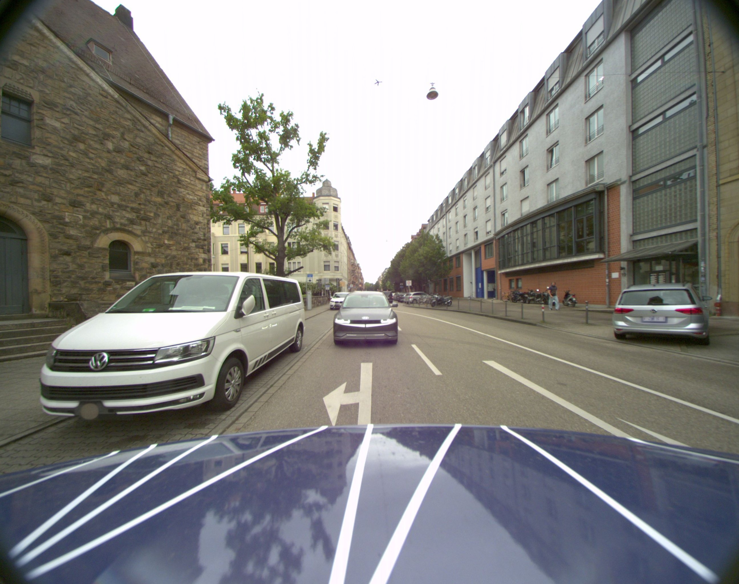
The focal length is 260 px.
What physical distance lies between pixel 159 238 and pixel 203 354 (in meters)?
10.1

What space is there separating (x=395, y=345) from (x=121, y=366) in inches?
239

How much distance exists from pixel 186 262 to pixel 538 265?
75.8ft

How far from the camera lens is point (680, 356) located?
21.0 feet

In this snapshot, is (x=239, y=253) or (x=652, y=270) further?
(x=239, y=253)

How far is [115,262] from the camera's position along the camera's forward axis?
1024cm

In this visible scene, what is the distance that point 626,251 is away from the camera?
14.4 metres

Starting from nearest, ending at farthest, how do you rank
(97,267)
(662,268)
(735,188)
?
(97,267) < (735,188) < (662,268)

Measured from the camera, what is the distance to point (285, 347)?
5.75 meters

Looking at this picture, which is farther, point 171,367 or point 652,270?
point 652,270

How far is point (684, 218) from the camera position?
1207 cm

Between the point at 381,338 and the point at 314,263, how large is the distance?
41458 mm

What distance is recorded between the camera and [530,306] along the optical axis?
20004 mm

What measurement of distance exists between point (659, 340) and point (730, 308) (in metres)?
7.40

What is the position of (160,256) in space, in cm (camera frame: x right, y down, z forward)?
(-828, -151, 1019)

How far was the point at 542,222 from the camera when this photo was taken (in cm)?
1948

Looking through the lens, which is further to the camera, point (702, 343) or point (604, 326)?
point (604, 326)

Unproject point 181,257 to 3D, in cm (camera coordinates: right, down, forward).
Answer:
(-799, -158, 1096)

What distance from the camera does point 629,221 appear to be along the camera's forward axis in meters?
14.3

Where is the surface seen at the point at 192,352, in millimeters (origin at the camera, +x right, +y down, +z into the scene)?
(-2003, 651, 2917)

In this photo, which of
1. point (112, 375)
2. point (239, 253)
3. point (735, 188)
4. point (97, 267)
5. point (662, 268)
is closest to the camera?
point (112, 375)

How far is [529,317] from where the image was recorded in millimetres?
14493

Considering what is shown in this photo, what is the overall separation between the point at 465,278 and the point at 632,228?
2540 centimetres
